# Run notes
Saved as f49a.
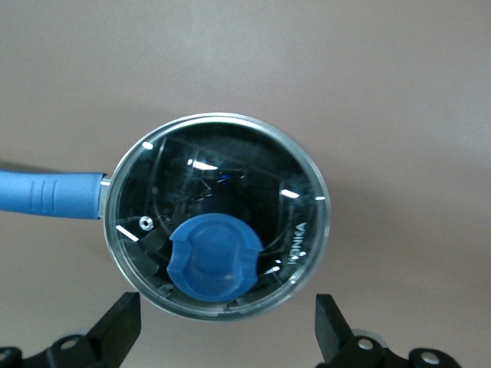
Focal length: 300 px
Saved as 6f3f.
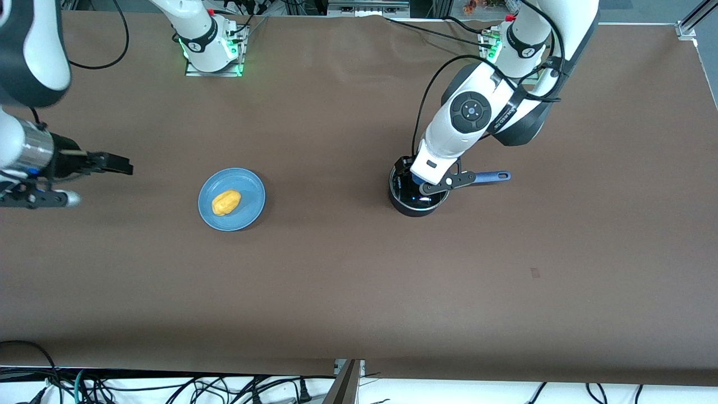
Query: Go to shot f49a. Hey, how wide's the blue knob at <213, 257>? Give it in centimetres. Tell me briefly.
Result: The blue knob at <213, 257> is roughly 5.6 cm across.
